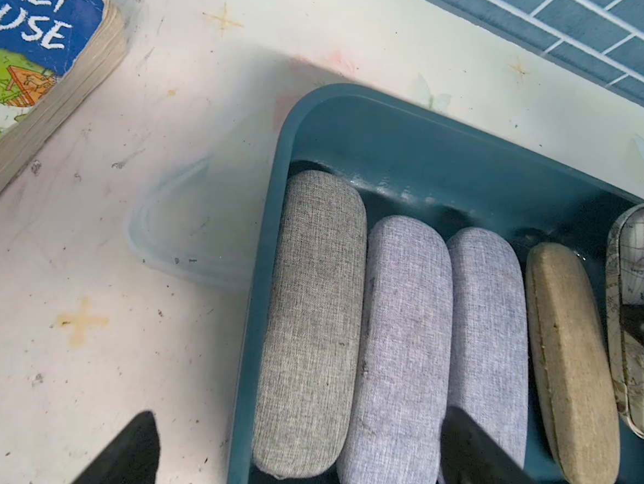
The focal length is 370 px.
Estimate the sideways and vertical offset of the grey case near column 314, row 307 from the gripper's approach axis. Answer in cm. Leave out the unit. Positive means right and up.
0.8, -5.1
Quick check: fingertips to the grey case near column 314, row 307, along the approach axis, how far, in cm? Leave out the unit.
9.3
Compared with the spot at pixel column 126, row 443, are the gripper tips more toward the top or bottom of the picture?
top
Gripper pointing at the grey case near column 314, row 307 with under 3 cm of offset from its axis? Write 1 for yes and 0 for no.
0
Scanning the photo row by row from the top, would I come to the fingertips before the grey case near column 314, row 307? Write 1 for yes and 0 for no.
0
